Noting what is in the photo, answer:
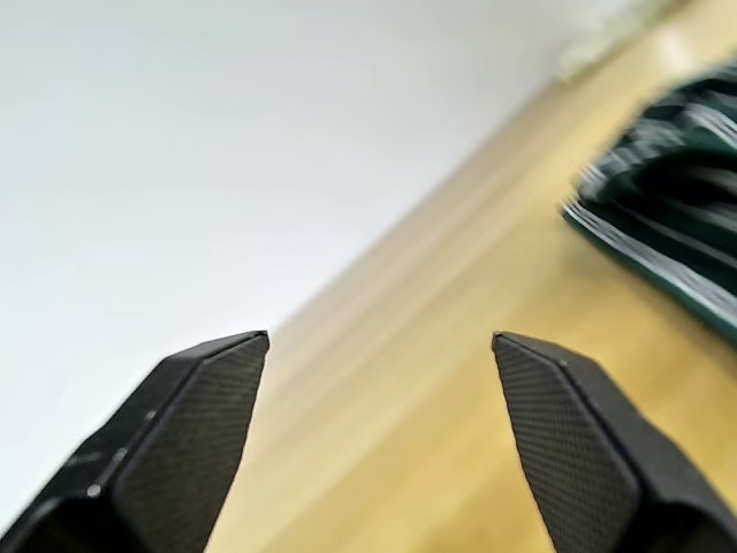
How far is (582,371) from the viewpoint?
0.221 feet

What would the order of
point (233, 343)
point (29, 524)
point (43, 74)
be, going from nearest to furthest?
point (29, 524), point (233, 343), point (43, 74)

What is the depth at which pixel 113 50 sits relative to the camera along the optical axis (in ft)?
1.460

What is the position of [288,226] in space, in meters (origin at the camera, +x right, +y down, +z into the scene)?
(-0.140, -0.122, 0.583)

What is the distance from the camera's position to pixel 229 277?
0.570 metres

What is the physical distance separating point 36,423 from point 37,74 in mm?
488

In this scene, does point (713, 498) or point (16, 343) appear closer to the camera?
point (713, 498)

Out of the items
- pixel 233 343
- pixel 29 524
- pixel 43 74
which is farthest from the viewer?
pixel 43 74

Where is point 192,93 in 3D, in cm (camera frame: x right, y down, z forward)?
(-25.4, -29.1, 49.4)

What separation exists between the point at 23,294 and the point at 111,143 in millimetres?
239

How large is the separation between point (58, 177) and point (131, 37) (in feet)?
0.680

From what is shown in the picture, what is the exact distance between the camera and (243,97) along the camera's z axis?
1.698 ft

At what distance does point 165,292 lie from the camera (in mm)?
543

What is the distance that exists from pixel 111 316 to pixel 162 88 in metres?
0.334

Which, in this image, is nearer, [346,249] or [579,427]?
[579,427]

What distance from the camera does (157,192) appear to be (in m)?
0.507

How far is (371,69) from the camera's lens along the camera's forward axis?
1.867ft

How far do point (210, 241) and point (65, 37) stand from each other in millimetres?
297

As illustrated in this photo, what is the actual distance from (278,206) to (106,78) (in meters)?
0.263

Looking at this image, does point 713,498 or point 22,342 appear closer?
point 713,498

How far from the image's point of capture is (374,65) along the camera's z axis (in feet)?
1.867

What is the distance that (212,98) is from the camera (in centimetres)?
50.4

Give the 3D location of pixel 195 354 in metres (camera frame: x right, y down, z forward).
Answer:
(-0.036, 0.011, 0.072)
